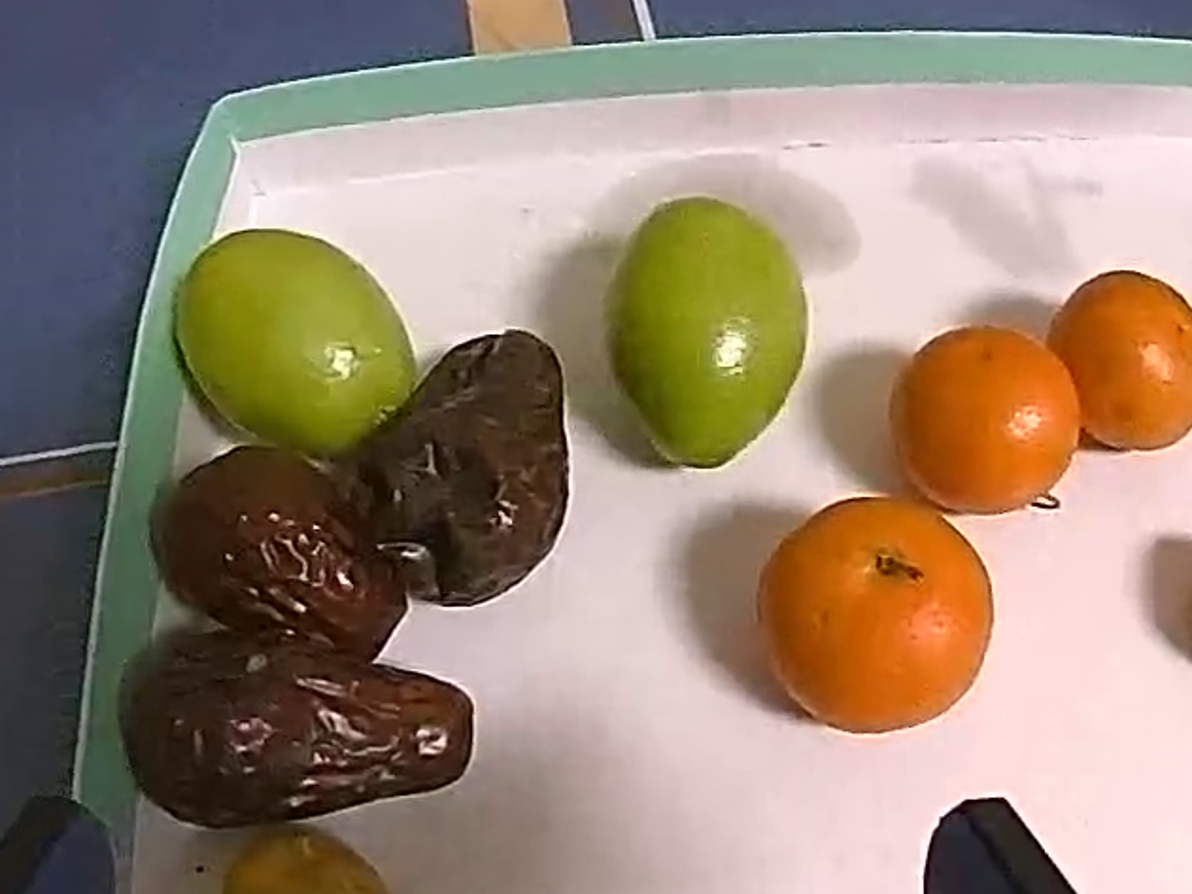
**Right or left? Which way must the dark brown date-like fruit near [237, 732] be moved for it to appear horizontally centred in the photo?**
Right

**Is the dark brown date-like fruit near [237, 732] narrow enough to fit between fingers that open to 5 cm?**
Yes

